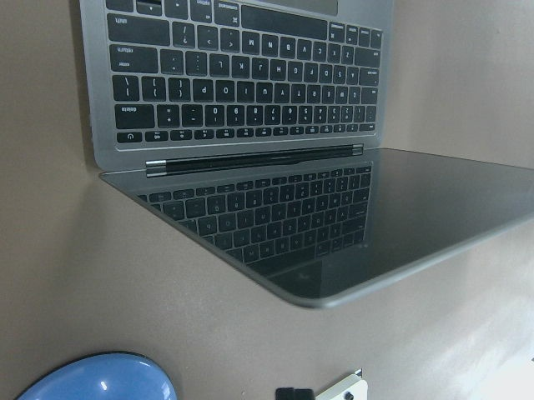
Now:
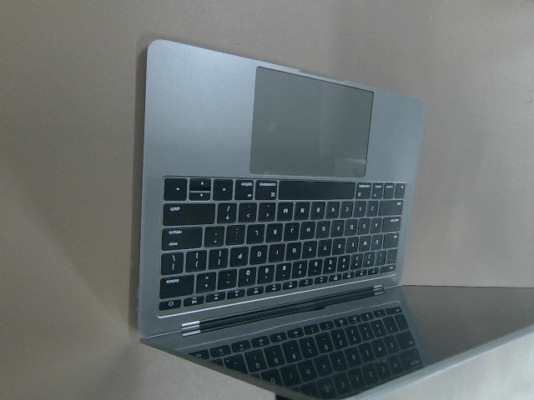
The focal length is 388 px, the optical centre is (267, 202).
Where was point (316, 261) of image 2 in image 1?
[290, 107]
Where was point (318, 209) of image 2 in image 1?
[288, 46]
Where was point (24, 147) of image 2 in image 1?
out of view
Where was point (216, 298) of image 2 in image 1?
[182, 136]
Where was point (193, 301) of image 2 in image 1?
[156, 136]
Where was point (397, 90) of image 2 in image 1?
out of view
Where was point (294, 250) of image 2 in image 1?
[264, 91]
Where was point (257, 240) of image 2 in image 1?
[222, 73]
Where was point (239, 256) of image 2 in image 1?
[204, 90]
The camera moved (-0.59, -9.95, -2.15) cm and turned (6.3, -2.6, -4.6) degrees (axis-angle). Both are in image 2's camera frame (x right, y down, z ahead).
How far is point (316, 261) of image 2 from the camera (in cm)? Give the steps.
Match in image 1: (290, 107)
Lens distortion: small
With the camera's turn undone = (290, 107) rotated by (-6.3, 2.6, 4.6) degrees = (313, 154)
Shift in y = 154 − 261 = -107 px
Pixels from centre = 154 − 202 = -48 px
Depth = (focal length × move down − pixels from centre × move ahead) / shift = (388 × (-9.95) − (-48) × (-2.15)) / (-107) = (-3860.6 − 103.2) / (-107) = -3963.8 / (-107) = 37.0 cm
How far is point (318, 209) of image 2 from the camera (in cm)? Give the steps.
Match in image 1: (288, 46)
Lens distortion: small
With the camera's turn undone = (288, 46) rotated by (-6.3, 2.6, 4.6) degrees = (315, 96)
Shift in y = 96 − 209 = -113 px
Pixels from centre = 96 − 202 = -106 px
Depth = (focal length × move down − pixels from centre × move ahead) / shift = (388 × (-9.95) − (-106) × (-2.15)) / (-113) = (-3860.6 − 227.9) / (-113) = -4088.5 / (-113) = 36.2 cm
